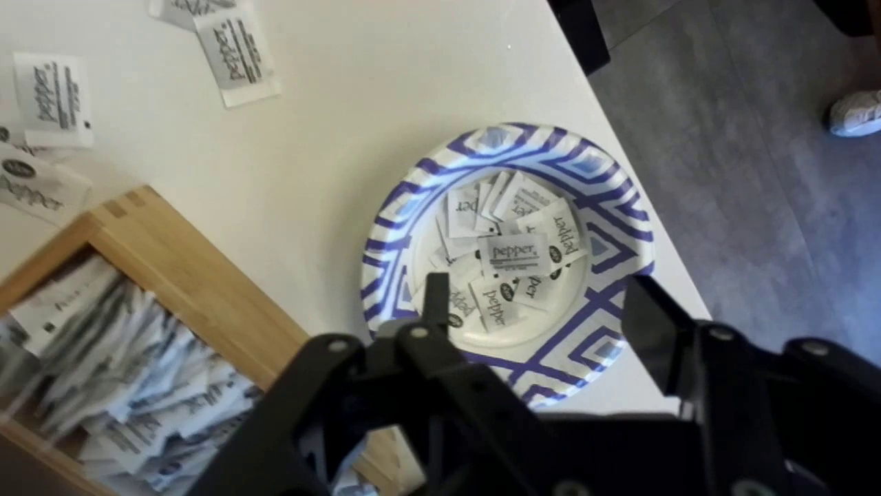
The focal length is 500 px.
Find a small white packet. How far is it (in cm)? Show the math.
Position in the image: (228, 28)
Edge pixels: (210, 65), (267, 44)
Apparent span = sqrt((267 - 210)**2 + (65 - 44)**2) = 61 px
True span ~ 2.7 cm
Distance from the camera = focal length * true span / apparent span = 500 * 2.7 / 61 = 22.1 cm
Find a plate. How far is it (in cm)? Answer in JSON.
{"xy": [552, 353], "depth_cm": 28.0}
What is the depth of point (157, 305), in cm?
18.9
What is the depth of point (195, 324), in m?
0.194
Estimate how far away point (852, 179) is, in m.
1.257
